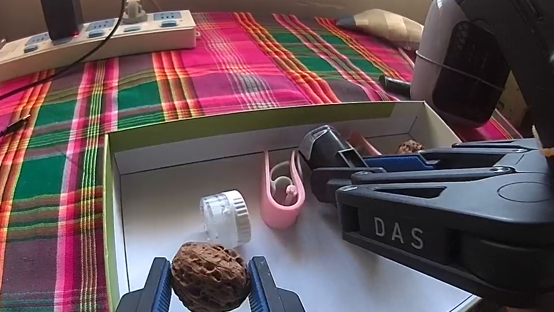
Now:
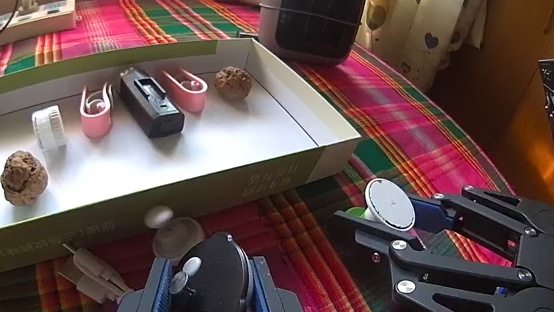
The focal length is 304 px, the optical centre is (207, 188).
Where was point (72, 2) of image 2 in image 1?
[187, 14]
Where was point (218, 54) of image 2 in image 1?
[391, 118]
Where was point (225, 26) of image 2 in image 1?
[362, 64]
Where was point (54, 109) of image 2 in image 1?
[236, 196]
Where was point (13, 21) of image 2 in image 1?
[118, 31]
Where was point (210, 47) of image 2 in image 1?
[385, 110]
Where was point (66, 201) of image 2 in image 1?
out of view
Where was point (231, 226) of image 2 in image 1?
out of view
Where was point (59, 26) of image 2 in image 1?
[177, 44]
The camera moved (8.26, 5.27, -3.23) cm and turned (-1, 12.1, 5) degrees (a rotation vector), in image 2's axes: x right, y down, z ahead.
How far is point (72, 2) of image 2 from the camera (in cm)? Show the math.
In image 1: (187, 14)
Lens distortion: too large to triangulate
Depth ≈ 34.2 cm
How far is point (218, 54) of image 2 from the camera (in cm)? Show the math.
In image 1: (391, 118)
Lens distortion: too large to triangulate
Depth ≈ 25.6 cm
